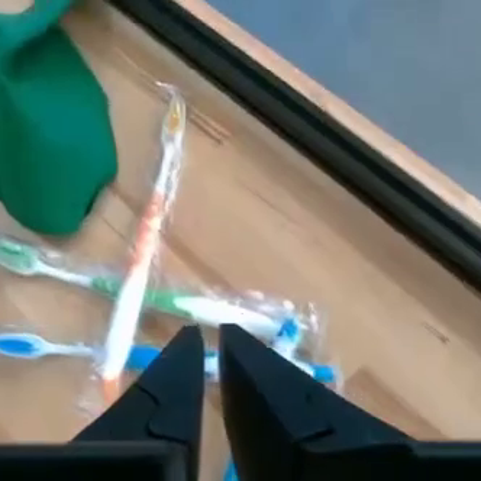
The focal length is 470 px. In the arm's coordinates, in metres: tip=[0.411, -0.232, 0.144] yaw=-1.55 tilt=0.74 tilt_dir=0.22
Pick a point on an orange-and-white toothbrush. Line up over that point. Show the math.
Orange-and-white toothbrush: at (144, 248)
Where the gripper would land: (240, 394)
Gap right in the picture ≈ -0.047 m
Gap up in the picture ≈ 0.076 m
Picture right, in the arm's axes = (cos(yaw), sin(yaw)) = (cos(-1.55), sin(-1.55)) = (0.021, -1.000)
Picture up, in the arm's axes = (-sin(yaw), cos(yaw)) = (1.000, 0.021)
Move = gap right · picture right + gap up · picture up = -0.047 · (0.021, -1.000) + 0.076 · (1.000, 0.021) = (0.075, 0.049) m
Target = tip + move = (0.411, -0.232) + (0.075, 0.049) = (0.486, -0.183) m
Distance to move = √(0.075² + 0.049²) = 0.090 m
Lined up to begin with (within 0.02 m)? 0.090 ≥ 0.02, so no
